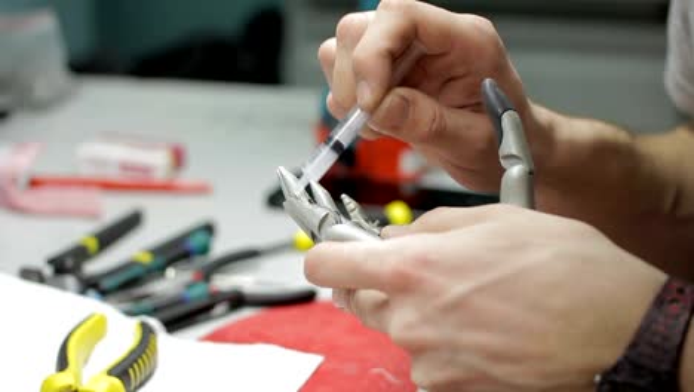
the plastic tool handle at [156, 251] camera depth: 905 mm
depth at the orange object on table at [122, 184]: 1046 mm
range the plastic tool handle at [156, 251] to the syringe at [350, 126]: 202 mm
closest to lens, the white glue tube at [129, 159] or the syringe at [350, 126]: The syringe
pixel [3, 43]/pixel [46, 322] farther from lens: Pixel [3, 43]
